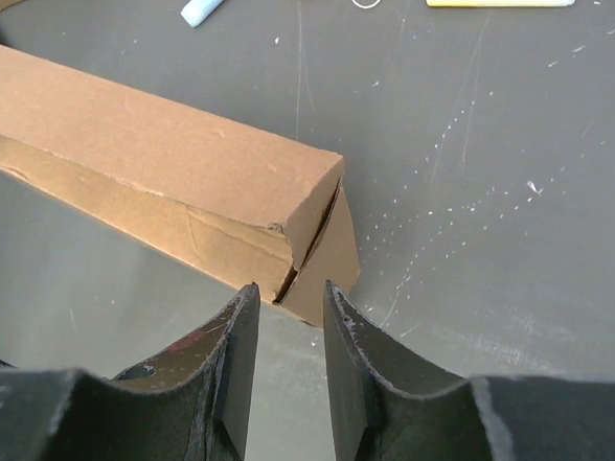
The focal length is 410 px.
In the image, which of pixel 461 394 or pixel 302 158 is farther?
pixel 302 158

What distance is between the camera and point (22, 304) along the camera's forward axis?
43.2cm

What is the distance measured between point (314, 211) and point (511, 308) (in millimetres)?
221

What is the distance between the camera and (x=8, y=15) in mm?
510

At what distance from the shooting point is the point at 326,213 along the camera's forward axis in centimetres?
19.5

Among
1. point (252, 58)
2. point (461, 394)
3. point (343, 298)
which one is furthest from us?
point (252, 58)

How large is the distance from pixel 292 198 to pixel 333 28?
0.294m

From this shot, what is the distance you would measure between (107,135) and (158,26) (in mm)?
319

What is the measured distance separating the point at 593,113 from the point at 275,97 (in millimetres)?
271

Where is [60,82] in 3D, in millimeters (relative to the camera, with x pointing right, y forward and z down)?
(-139, 227, -84)

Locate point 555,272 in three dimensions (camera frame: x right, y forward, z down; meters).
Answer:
(0.191, 0.316, 0.032)

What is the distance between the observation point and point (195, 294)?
38.5cm

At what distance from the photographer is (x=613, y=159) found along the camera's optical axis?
319mm

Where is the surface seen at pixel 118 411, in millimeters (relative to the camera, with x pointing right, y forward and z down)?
(-18, 38, 17)

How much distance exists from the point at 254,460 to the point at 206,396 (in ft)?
1.104

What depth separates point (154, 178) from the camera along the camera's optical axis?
175mm

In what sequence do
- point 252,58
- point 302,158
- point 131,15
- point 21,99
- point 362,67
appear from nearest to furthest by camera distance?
point 302,158
point 21,99
point 362,67
point 252,58
point 131,15

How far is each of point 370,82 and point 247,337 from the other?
1.054 feet

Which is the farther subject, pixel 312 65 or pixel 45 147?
pixel 312 65

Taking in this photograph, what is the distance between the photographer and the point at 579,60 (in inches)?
13.27

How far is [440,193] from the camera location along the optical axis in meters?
0.346

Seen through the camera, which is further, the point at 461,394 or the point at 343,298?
the point at 343,298

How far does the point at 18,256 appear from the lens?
0.444 m
